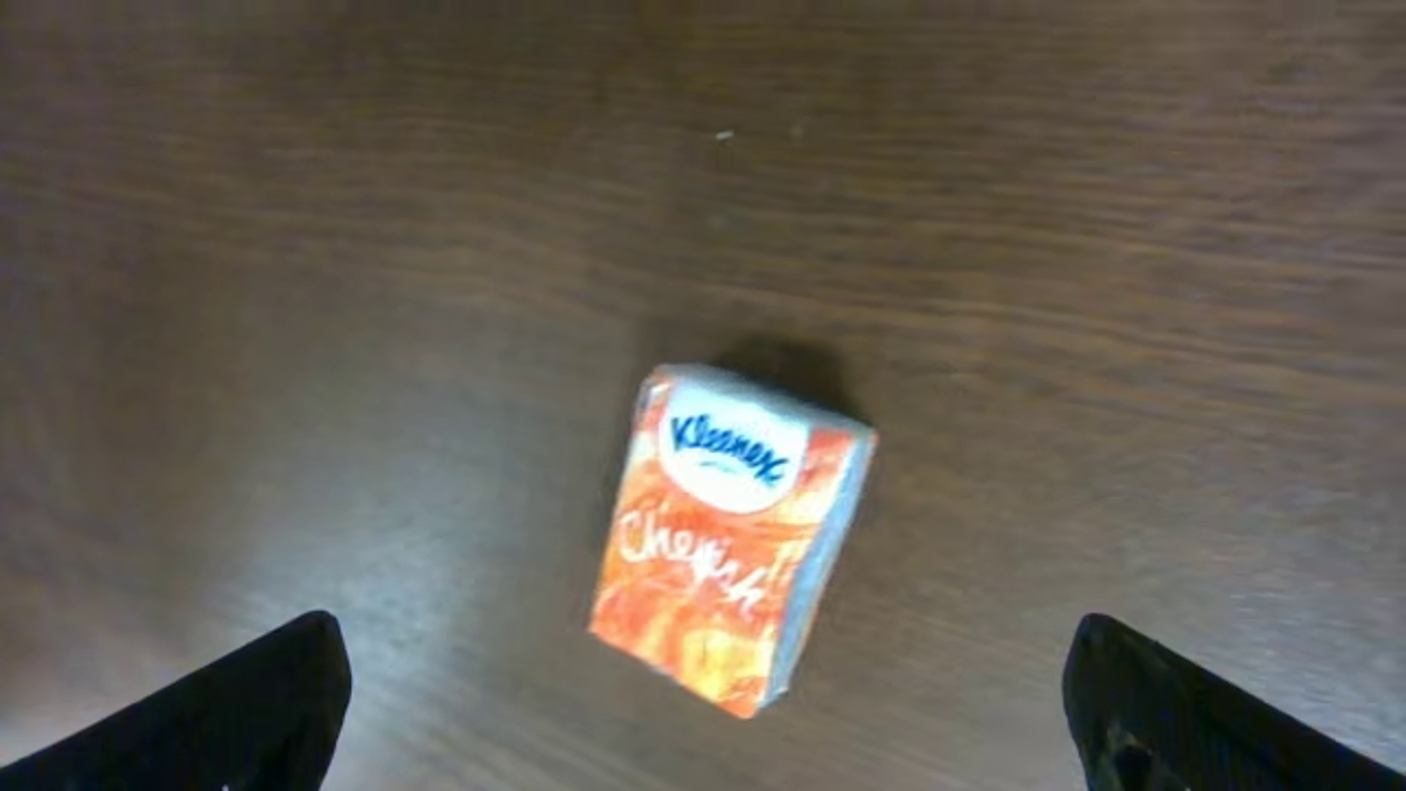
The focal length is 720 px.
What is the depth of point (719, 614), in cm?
16.8
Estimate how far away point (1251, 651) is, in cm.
14.9
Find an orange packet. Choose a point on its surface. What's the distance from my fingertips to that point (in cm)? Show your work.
Where the fingertips would meet: at (695, 655), depth: about 9.5 cm
Orange packet: at (743, 462), depth: about 16.2 cm
Ahead = object depth - fingertip depth = 16.2 - 9.5 = 6.7 cm
Right of the fingertips: about 1.1 cm
Down from the fingertips: about -1.9 cm
Straight-line distance = sqrt(ahead^2 + right^2 + down^2) = sqrt(6.7^2 + 1.1^2 + (-1.9)^2) = 7.1 cm
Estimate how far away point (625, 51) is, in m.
0.20
